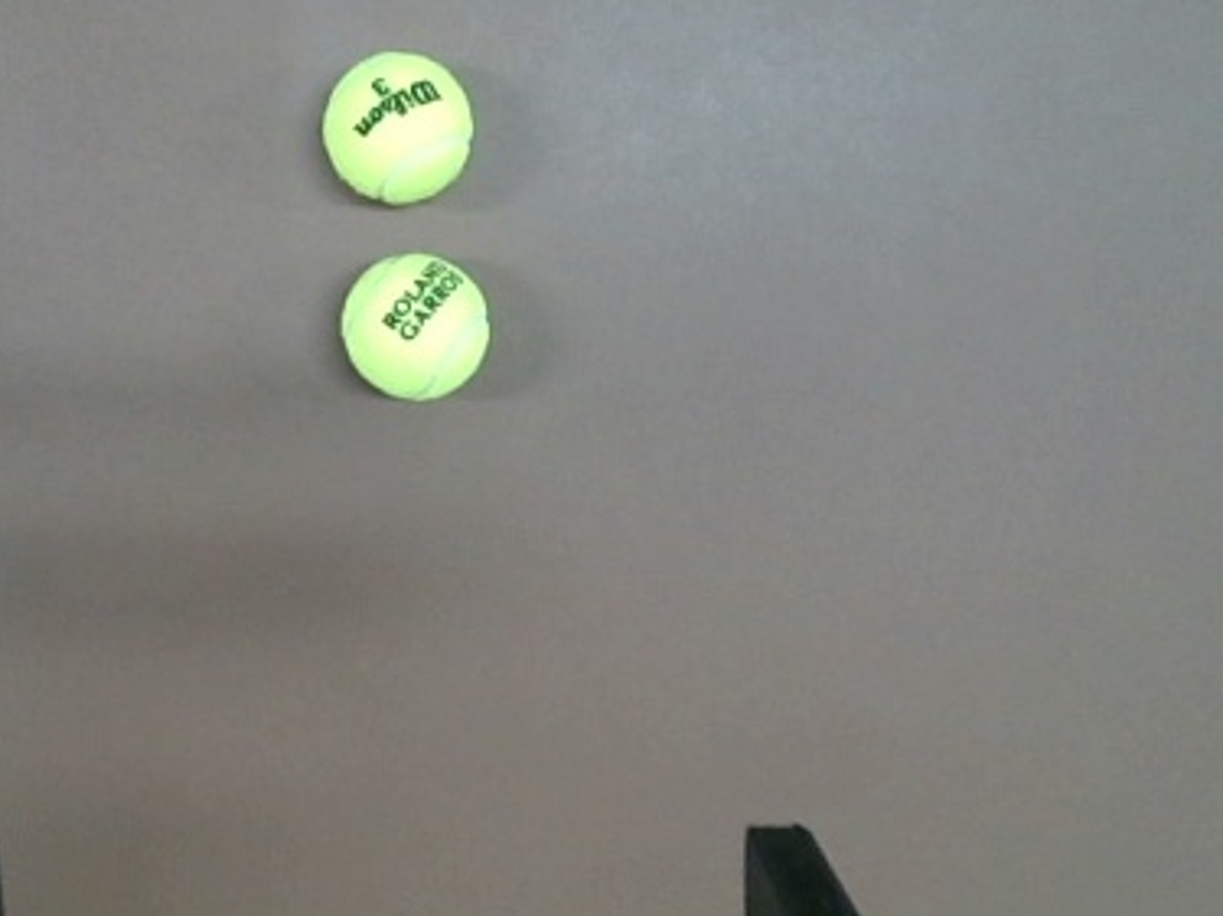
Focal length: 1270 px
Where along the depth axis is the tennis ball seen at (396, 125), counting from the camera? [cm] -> I'd say 55.9 cm.
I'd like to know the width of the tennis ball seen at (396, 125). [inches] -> That'd be about 2.6 in.
